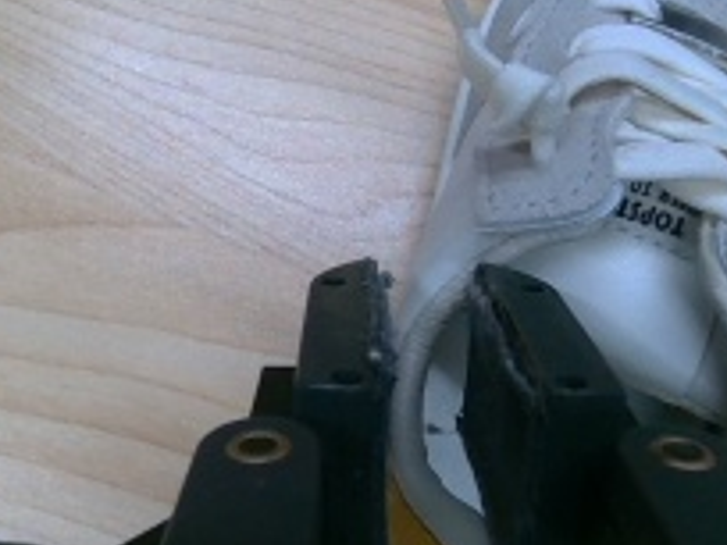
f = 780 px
Along the viewing direction, how far away is the spot at (122, 411), in centimetres?
Depth: 15.2 centimetres.
distance camera the spot at (689, 325)
[centimetres]
About 10.5 centimetres.
From the camera, how far is the spot at (48, 12), in centimetres?
Somewhere near 17.5 centimetres.
